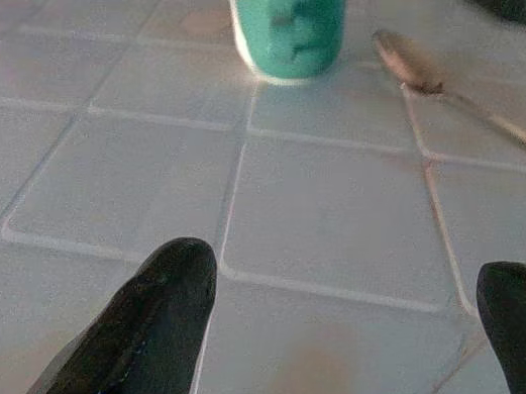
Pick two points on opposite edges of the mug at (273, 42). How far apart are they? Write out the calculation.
Real span ≈ 7.4 cm
Edges: (235, 42), (341, 42)
Span in the image = 341 − 235 = 106 px
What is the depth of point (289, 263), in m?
0.187
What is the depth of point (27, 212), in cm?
20.5
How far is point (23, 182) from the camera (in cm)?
22.0
